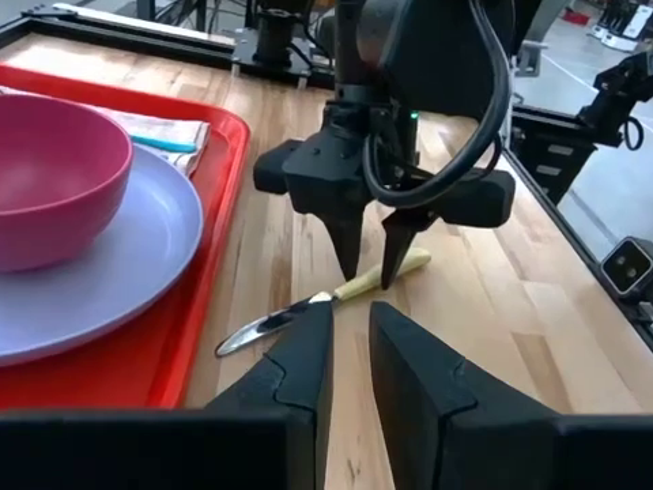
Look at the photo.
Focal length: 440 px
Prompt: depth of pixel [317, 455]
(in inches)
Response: Maybe 2.8 in.

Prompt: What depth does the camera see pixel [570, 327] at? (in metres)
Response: It's 0.386 m away.

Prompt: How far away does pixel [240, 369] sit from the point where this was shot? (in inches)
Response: About 11.1 in from the camera.

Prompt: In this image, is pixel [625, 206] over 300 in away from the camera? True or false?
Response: false

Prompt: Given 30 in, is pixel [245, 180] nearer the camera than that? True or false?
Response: true

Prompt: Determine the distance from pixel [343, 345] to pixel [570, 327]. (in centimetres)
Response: It comes to 21.2 cm.

